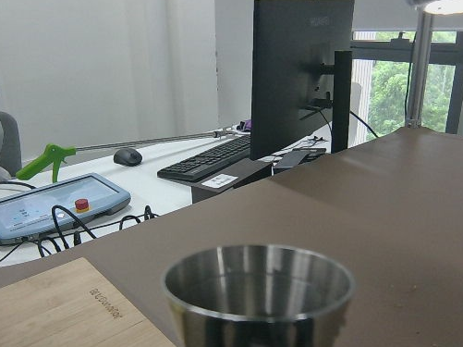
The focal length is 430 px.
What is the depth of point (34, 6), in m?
2.326
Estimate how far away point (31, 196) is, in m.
1.064
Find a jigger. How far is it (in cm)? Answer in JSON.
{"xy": [258, 310], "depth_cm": 13.4}
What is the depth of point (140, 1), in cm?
254.7
